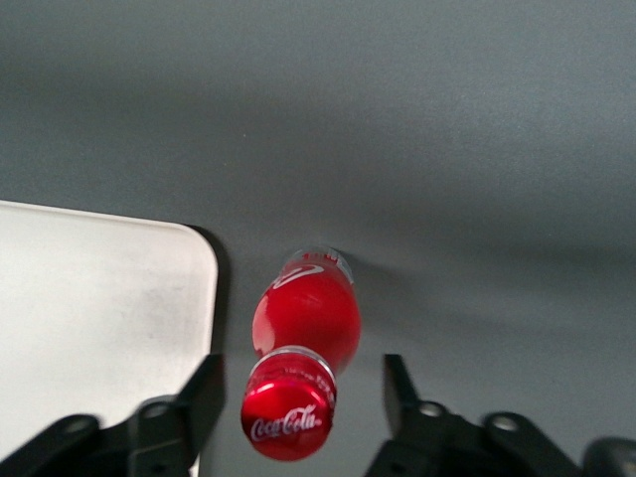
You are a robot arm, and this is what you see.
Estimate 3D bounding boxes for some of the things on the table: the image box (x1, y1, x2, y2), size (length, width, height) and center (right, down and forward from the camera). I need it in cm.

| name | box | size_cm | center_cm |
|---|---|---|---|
| red Coca-Cola bottle | [241, 247, 361, 461] | [4.9, 4.0, 17.3] | [-0.5, 3.5, 19.6] |

